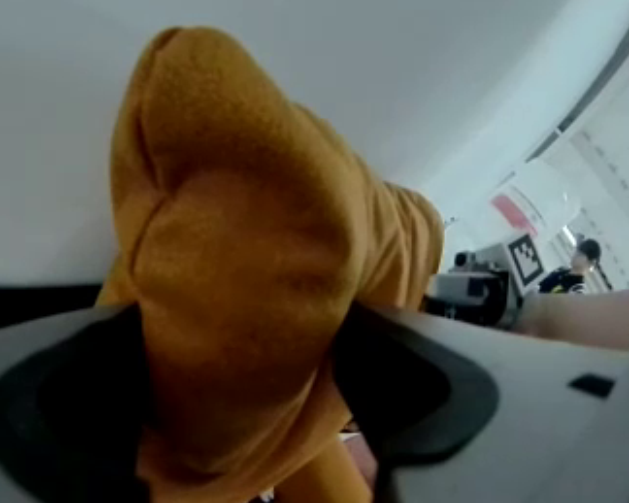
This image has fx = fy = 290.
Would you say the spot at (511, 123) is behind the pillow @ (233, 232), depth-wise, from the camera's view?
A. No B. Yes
B
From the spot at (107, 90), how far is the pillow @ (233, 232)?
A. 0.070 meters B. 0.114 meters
A
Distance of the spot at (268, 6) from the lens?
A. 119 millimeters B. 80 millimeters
B
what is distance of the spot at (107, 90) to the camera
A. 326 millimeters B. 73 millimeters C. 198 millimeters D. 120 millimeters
B
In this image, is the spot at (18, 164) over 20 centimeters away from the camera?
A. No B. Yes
A
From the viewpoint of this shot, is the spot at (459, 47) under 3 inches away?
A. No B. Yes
A
